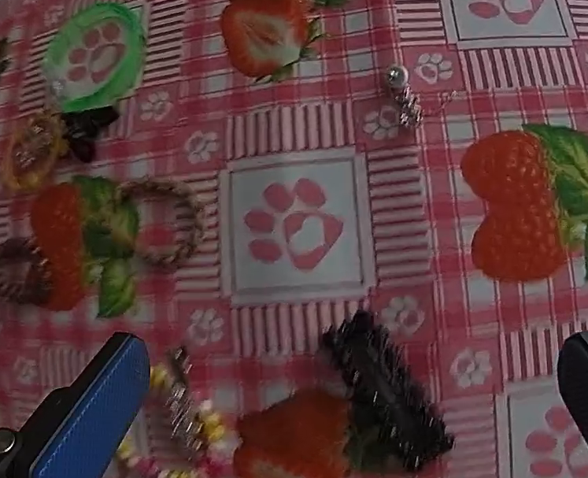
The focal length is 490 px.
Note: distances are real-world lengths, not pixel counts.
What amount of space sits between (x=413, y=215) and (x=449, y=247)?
2.3 centimetres

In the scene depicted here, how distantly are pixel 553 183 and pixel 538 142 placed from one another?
2.3cm

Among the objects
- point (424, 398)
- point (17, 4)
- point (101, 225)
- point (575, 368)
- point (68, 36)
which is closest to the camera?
point (575, 368)

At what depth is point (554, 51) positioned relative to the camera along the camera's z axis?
221 millimetres

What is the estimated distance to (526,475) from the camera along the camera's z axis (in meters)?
0.196

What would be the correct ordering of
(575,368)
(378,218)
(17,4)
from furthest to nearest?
1. (17,4)
2. (378,218)
3. (575,368)

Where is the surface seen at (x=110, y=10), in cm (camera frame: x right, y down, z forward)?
(-12.3, -14.4, 27.4)

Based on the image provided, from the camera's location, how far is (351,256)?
0.751 ft

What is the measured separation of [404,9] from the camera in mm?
241

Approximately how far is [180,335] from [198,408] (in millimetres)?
39

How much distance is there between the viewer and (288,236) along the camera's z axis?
0.775ft

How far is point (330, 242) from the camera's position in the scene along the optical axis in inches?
9.13

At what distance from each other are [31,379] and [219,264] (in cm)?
14.8

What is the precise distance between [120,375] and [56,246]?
0.628 ft

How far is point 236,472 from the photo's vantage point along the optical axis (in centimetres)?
22.6

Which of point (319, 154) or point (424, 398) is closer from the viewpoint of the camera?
point (424, 398)

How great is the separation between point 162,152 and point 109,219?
4.9cm

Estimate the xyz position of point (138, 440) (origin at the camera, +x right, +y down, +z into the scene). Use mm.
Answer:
(-87, 110, 240)

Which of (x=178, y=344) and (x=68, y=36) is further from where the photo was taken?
(x=68, y=36)

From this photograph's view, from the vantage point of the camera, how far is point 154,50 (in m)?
0.273

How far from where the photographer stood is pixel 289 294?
23.2 centimetres

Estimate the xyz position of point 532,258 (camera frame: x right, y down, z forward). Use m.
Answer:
(0.113, 0.011, 0.210)

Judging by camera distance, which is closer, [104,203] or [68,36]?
[104,203]
